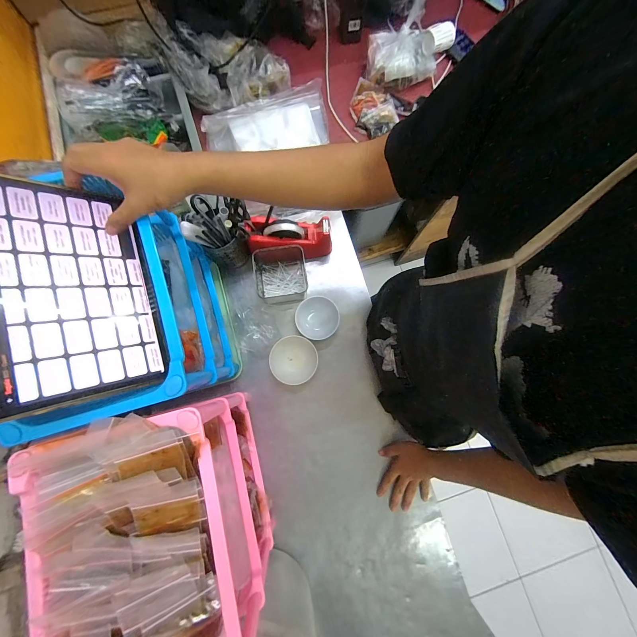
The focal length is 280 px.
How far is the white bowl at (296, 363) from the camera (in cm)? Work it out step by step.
Edges: (293, 335), (293, 386)
Physical size ~ 11.9 cm
Size in the image = 386 - 335 = 51 px
Distance = focal length * physical size / size in the image = 280 * 11.9 / 51 = 65.3 cm
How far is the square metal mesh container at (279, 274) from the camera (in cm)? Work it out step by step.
Edges: (278, 246), (278, 303)
Physical size ~ 13.6 cm
Size in the image = 303 - 246 = 57 px
Distance = focal length * physical size / size in the image = 280 * 13.6 / 57 = 66.8 cm
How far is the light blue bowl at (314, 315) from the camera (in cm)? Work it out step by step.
Edges: (294, 318), (339, 318)
Physical size ~ 10.8 cm
Size in the image = 339 - 294 = 45 px
Distance = focal length * physical size / size in the image = 280 * 10.8 / 45 = 67.2 cm
